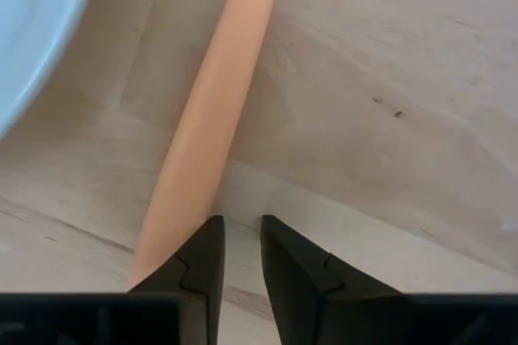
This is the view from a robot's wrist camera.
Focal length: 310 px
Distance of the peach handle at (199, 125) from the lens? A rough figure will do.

91 millimeters

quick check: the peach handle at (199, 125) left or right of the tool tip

left

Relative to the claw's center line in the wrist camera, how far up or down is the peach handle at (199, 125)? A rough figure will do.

up by 37 millimeters

